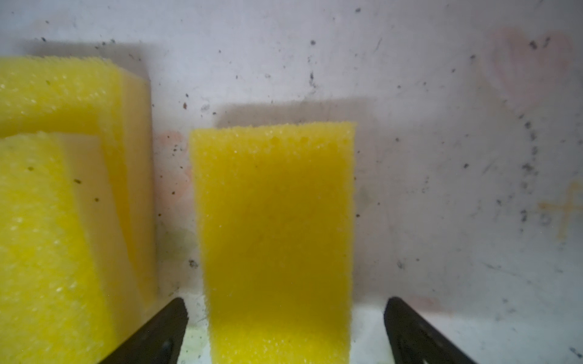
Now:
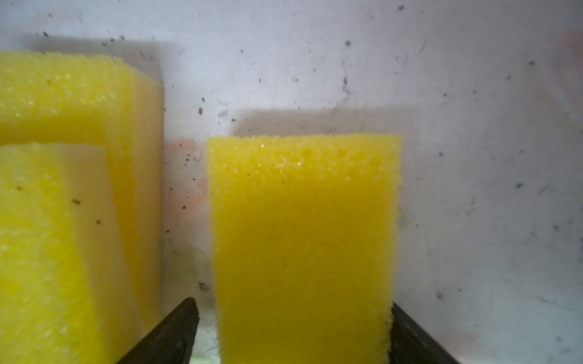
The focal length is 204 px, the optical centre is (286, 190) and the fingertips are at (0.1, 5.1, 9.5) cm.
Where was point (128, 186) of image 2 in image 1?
[121, 171]
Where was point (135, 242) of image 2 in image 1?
[130, 221]
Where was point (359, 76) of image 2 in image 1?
[323, 72]
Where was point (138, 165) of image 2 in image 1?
[129, 153]
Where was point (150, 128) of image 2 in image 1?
[139, 121]
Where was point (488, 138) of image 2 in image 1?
[438, 124]
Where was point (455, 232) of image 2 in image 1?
[412, 208]
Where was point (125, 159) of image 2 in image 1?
[118, 147]
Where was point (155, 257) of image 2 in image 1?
[149, 237]
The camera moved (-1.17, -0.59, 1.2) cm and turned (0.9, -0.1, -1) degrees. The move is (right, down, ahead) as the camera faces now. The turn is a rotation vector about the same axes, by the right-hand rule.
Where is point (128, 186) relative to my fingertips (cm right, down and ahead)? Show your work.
Match in image 1: (121, 171)
Lens distortion: small, but non-square pixels can throw off triangulation
Depth by eye ~ 7.8 cm
Right of the camera = (x - centre x) * depth / focal length = (128 - 286) * 7.8 / 204 = -6.0 cm
Down from the camera = (y - centre y) * depth / focal length = (186 - 190) * 7.8 / 204 = -0.2 cm
From the fingertips = (right, down, depth) - fingertips = (-6.0, -0.2, 7.8) - (0.1, 5.1, 9.5) = (-6.1, -5.3, -1.7) cm
Between the fingers? no
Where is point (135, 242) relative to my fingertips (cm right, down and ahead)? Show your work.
Match in image 1: (130, 221)
Lens distortion: small
Without the rotation = (130, 221) rotated by (-0.9, 0.1, 1) degrees = (130, 222)
Shift in y = 222 - 242 = -20 px
Pixels from centre = 222 - 190 = 32 px
Depth = (focal length * move down - pixels from centre * move ahead) / shift = (204 * (-0.59) - 32 * 1.2) / (-20) = (-120.36 - 38.4) / (-20) = -158.76 / (-20) = 7.9 cm
Right of the camera = (x - centre x) * depth / focal length = (135 - 286) * 7.9 / 204 = -5.8 cm
Down from the camera = (y - centre y) * depth / focal length = (242 - 190) * 7.9 / 204 = 2.0 cm
From the fingertips = (right, down, depth) - fingertips = (-5.8, 2.0, 7.9) - (0.1, 5.1, 9.5) = (-5.9, -3.1, -1.6) cm
Between the fingers? no
